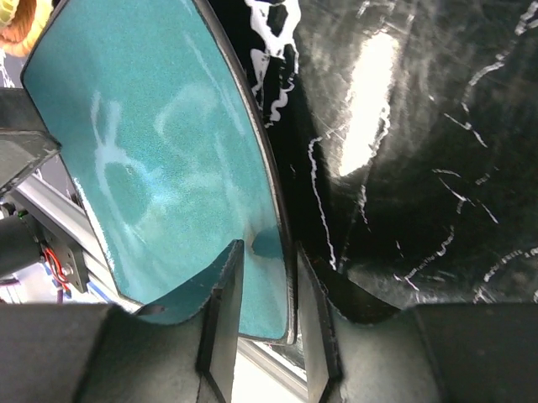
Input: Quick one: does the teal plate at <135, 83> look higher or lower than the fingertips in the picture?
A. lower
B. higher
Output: B. higher
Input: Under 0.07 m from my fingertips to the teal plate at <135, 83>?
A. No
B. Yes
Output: A. No
